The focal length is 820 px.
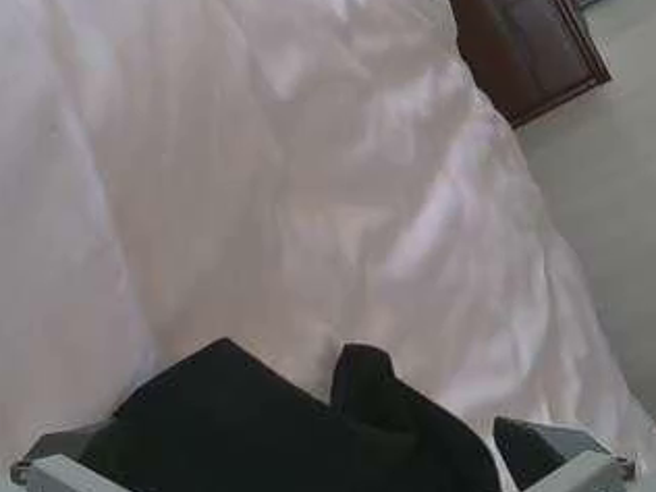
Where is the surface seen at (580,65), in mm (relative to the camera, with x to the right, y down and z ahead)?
(860, -620, 2875)

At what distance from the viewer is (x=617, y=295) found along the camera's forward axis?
357.1 cm

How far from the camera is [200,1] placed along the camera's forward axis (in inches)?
15.32

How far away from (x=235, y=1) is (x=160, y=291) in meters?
0.231

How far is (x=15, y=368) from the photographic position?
0.683 feet

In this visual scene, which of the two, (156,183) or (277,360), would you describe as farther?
(277,360)

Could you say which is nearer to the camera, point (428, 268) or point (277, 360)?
point (277, 360)

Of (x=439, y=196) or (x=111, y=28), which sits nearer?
(x=111, y=28)

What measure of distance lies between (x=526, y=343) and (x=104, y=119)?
0.598 meters

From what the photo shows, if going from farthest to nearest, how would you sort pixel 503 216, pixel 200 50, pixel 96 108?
pixel 503 216
pixel 200 50
pixel 96 108

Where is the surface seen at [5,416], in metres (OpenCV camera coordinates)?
(-0.082, 0.043, 0.202)

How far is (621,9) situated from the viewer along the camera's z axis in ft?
10.621

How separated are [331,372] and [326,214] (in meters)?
0.111

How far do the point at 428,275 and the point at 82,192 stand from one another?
1.360ft

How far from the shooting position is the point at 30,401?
211mm

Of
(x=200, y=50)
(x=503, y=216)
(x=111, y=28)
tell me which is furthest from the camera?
(x=503, y=216)

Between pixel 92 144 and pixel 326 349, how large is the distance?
0.674 ft

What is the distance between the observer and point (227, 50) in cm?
39.6

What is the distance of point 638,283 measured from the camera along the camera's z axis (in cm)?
353.7

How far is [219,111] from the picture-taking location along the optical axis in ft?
1.182

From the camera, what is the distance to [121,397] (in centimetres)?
25.4

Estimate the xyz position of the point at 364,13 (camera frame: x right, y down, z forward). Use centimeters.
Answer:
(3.4, -22.4, 79.2)

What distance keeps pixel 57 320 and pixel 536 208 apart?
4.068ft
